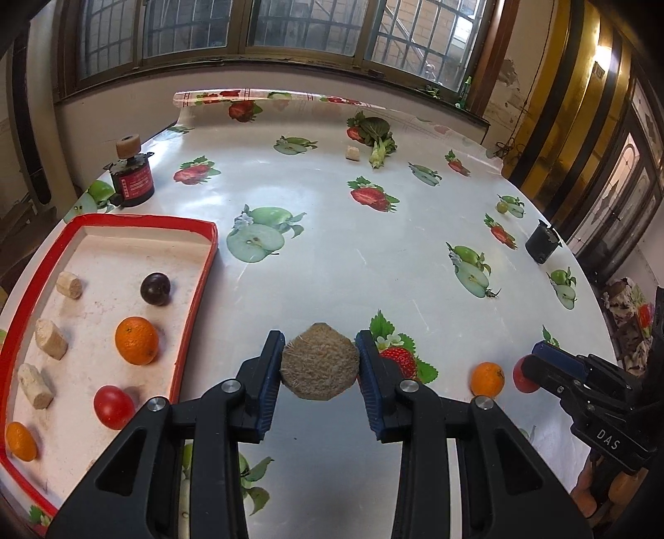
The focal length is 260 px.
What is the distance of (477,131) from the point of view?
108.0cm

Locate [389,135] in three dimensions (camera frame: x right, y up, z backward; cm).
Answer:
(15.1, 29.5, -48.2)

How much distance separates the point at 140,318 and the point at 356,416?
17.7 cm

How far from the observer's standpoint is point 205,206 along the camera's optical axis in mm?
286

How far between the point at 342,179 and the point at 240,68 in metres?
1.091

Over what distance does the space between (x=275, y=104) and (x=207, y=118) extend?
0.512 feet

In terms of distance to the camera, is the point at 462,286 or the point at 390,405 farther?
the point at 462,286

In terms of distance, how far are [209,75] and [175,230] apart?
1243 millimetres

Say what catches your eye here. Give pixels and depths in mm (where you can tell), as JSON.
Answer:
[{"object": "red tomato", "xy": [113, 406]}, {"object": "dark plum", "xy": [155, 288], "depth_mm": 178}, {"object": "small pale block", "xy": [353, 152], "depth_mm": 425}, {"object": "red-rimmed tray", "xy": [195, 290]}, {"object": "red-labelled black can", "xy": [133, 182], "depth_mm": 249}, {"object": "small orange", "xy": [488, 378], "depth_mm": 178}]

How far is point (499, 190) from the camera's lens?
52.9cm

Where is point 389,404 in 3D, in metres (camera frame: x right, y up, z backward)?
(0.023, -0.043, -0.073)

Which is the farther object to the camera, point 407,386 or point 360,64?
point 360,64

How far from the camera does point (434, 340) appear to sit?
0.721ft

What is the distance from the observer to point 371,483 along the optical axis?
13.2 cm

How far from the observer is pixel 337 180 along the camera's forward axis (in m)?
0.375

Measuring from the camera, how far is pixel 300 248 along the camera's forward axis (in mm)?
266

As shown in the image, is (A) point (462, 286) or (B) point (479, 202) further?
(B) point (479, 202)

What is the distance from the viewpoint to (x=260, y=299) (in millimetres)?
218
